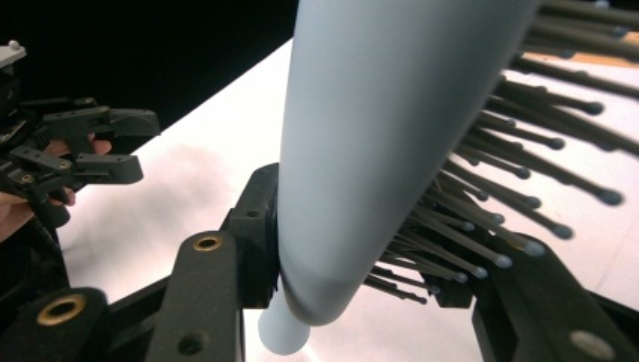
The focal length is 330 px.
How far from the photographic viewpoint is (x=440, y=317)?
0.674ft

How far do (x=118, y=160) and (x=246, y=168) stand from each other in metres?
0.145

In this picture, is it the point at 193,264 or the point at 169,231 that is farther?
the point at 169,231

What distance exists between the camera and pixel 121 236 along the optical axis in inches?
14.13

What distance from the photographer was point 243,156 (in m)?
0.389

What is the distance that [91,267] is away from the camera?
0.340 metres

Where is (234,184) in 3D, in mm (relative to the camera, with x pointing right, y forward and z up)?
(-92, 358, -4)

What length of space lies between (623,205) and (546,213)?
0.044 meters

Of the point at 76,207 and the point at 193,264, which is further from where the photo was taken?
the point at 76,207

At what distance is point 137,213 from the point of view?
1.239ft

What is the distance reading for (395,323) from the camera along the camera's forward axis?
212 millimetres

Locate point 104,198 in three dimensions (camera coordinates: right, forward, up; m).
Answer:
(-0.276, 0.420, -0.023)

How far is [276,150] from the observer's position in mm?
377

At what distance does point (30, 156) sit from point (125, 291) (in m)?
0.141

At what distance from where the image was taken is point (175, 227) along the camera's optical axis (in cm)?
34.2

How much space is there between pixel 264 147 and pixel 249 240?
32.1cm

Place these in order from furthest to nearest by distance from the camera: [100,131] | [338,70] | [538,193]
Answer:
[100,131], [538,193], [338,70]

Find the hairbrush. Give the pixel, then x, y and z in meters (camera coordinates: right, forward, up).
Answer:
(362,151), at (0.006, 0.046, 0.004)
